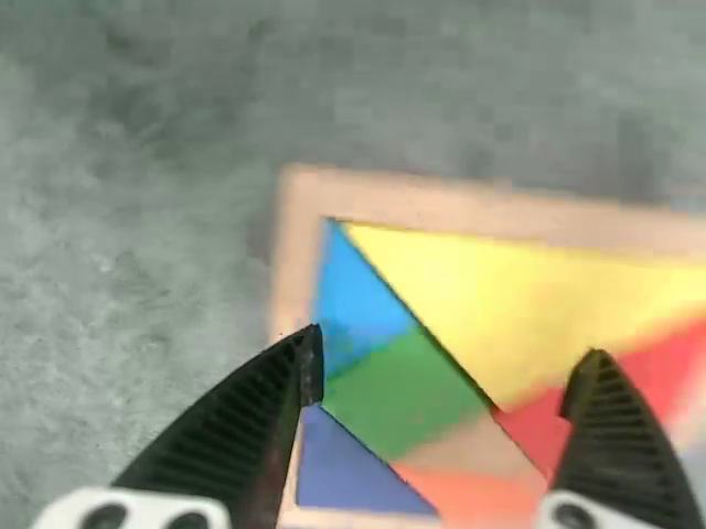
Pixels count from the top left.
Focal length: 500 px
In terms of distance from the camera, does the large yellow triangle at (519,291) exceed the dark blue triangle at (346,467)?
No
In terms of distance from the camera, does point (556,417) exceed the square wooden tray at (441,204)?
Yes
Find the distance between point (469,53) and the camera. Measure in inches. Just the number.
4.2
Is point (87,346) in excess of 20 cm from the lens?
No
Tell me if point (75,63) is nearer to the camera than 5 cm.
No
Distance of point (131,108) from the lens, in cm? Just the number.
11.2
